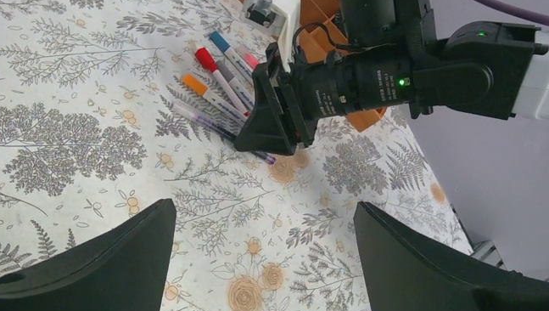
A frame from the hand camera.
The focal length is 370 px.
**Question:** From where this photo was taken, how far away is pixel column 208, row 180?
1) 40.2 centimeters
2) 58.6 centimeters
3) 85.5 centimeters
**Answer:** 1

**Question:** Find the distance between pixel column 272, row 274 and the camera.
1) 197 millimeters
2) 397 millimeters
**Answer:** 2

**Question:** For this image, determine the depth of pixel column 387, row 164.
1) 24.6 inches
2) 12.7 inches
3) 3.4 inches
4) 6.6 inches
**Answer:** 1

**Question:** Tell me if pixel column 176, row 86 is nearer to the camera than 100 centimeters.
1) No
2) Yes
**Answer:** 2

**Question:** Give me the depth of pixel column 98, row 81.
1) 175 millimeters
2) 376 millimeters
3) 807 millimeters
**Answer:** 2

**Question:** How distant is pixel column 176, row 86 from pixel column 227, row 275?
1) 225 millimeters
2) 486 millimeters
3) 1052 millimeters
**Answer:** 1

